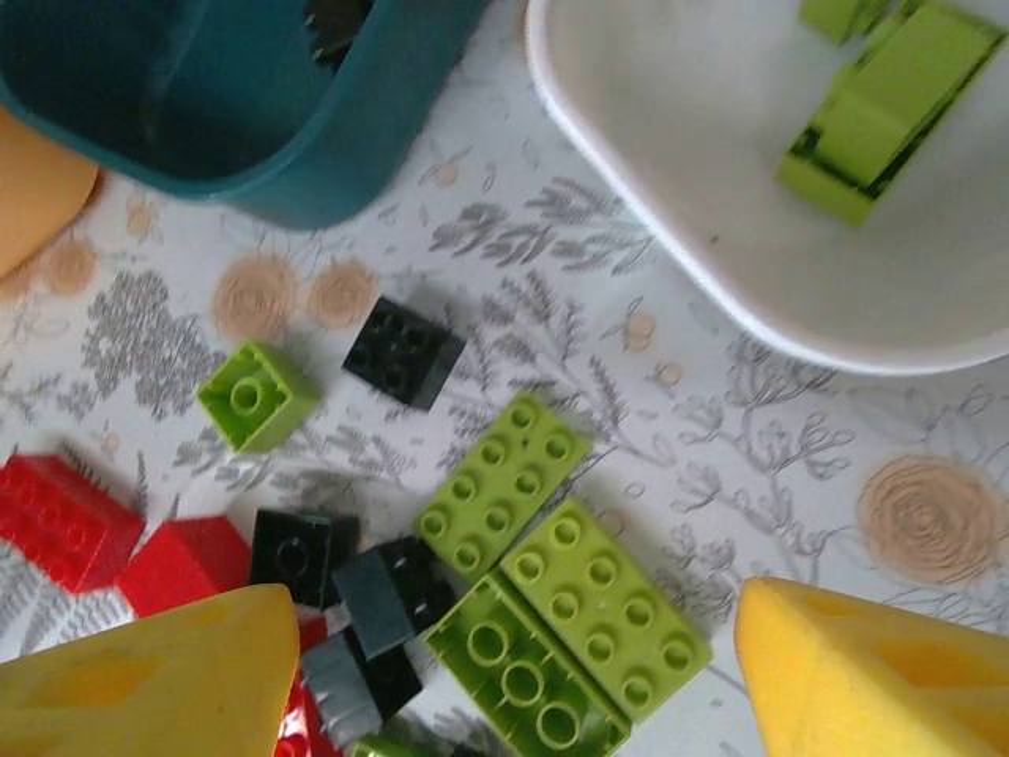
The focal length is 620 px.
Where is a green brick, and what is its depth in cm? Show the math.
Location: (618, 623)
Opposite edges: (533, 532), (677, 689)
Apparent span = sqrt((677 - 533)^2 + (689 - 532)^2) = 213 px
Physical span: about 6.3 cm
Distance from the camera = focal length * physical span / apparent span = 620 * 6.3 / 213 = 18.3 cm
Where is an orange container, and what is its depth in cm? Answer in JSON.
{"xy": [48, 182], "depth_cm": 26.1}
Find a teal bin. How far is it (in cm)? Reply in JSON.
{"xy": [201, 98], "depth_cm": 27.8}
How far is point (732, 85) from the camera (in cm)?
21.7
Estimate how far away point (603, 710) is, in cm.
18.7
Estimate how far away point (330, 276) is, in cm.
25.3
